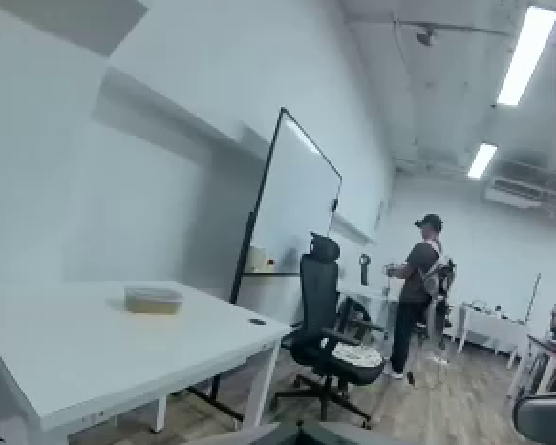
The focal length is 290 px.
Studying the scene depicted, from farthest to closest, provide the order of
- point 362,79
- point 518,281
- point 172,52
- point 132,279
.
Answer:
point 518,281 → point 362,79 → point 132,279 → point 172,52

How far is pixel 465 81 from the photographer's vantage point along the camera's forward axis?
2.76 metres

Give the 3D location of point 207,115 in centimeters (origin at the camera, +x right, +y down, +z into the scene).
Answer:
(-31.0, -47.9, 127.1)

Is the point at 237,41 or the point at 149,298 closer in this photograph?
the point at 149,298

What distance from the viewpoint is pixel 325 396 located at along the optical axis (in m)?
1.54

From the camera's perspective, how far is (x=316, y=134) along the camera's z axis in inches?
87.97

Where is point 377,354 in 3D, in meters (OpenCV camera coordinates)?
(0.629, 0.814, 1.615)

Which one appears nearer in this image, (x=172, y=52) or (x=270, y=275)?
(x=172, y=52)

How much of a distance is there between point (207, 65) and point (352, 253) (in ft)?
10.75

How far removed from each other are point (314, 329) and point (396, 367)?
140.5cm

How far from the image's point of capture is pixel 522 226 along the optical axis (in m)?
4.29

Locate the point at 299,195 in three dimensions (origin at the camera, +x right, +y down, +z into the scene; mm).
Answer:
(130, -170, 1824)

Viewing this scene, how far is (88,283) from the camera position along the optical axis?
85.6 cm

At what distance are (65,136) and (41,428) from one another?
787mm

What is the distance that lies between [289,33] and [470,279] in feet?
15.85

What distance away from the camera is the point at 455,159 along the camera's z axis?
14.967 feet

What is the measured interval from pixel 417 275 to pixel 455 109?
2335 millimetres

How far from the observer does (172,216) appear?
4.562ft

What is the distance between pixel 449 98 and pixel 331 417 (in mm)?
3667

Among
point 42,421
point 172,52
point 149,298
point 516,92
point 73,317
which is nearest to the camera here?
point 42,421

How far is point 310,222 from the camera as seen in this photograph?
2.04 metres

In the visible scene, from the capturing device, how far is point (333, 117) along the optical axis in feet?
8.09

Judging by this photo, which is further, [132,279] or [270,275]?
[270,275]
